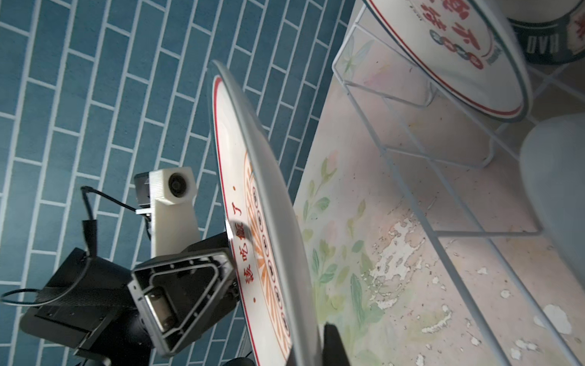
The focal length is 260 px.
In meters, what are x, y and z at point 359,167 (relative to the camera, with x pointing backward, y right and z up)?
(-0.415, 0.111, 0.022)

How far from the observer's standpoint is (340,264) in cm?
40.6

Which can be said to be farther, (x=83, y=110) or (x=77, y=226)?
(x=77, y=226)

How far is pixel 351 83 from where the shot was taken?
471 mm

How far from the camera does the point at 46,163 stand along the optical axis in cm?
49.2

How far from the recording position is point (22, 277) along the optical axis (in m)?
0.52

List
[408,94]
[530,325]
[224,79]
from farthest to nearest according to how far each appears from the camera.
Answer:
[408,94], [530,325], [224,79]

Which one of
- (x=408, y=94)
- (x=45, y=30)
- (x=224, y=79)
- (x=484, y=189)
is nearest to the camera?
(x=224, y=79)

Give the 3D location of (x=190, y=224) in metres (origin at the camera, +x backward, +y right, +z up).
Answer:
(-0.245, -0.093, -0.036)

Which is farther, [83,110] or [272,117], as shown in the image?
[272,117]

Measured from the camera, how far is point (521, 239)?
19.6 cm

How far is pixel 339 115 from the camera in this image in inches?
20.17

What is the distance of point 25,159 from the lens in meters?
0.48

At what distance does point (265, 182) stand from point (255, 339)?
0.16 m

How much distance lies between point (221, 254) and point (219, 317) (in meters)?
0.05

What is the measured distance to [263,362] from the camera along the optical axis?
17.3cm

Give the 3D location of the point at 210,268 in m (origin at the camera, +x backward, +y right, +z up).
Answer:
(-0.224, -0.069, -0.069)

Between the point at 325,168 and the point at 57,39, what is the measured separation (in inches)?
19.42

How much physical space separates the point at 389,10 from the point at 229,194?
231 mm

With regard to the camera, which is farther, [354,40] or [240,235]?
[354,40]

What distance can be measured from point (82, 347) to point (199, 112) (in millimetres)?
422

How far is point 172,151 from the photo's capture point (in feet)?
1.82

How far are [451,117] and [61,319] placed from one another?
1.362 feet
